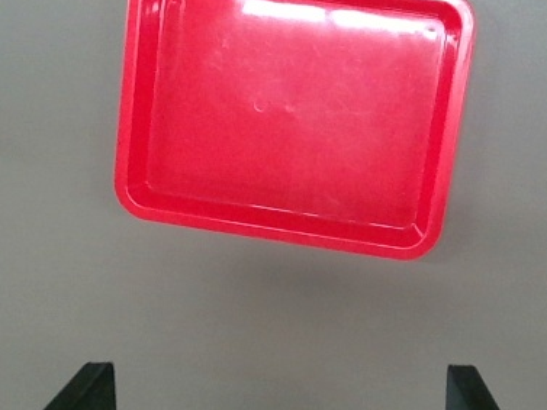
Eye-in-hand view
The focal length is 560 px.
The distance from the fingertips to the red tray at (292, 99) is 43 cm.
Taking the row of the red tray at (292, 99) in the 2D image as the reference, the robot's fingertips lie below it.
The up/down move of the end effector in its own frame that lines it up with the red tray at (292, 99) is 9 cm up.
